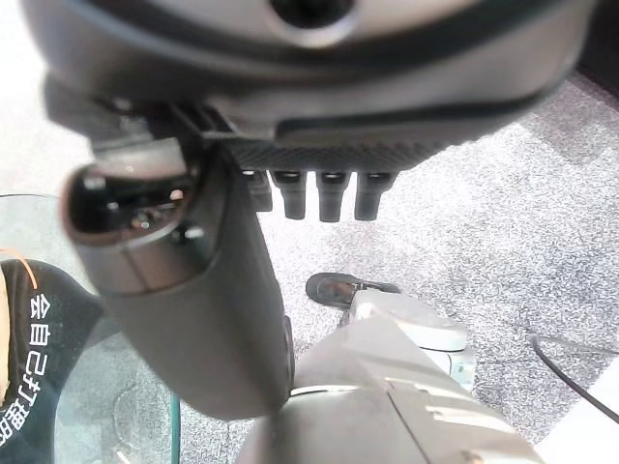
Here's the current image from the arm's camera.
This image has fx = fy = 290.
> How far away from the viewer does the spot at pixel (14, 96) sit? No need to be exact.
0.83 m.
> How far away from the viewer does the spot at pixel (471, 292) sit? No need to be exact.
0.57 m.
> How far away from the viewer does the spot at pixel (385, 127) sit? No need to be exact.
0.05 m.
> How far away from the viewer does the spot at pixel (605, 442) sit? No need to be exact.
0.51 m.
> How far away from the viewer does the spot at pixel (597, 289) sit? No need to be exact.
0.54 m.
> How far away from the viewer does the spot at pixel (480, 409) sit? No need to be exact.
0.10 m.
